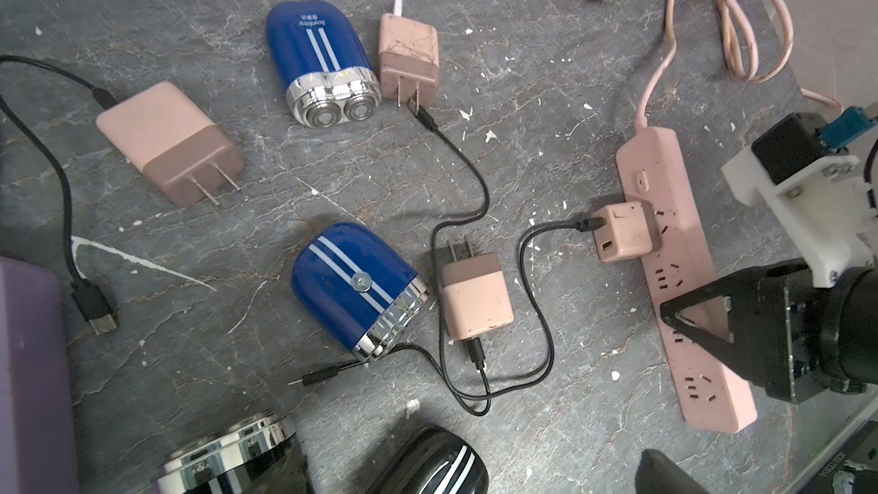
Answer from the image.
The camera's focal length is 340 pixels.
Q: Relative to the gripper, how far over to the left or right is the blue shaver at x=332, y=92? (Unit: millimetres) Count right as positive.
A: -82
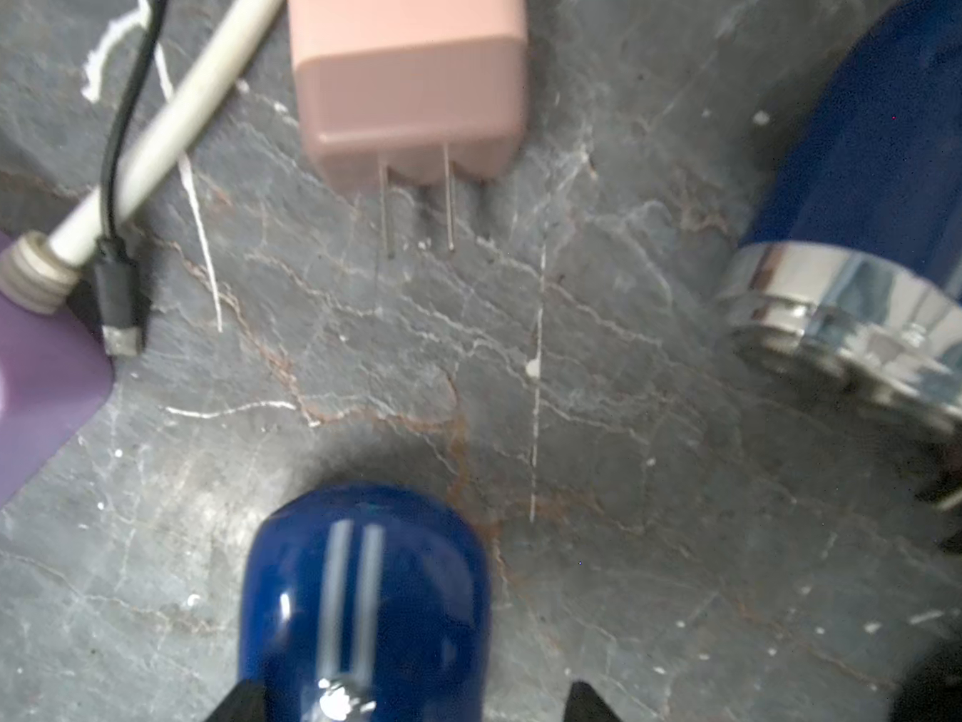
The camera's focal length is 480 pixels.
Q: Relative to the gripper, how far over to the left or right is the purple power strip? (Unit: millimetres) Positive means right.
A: -79
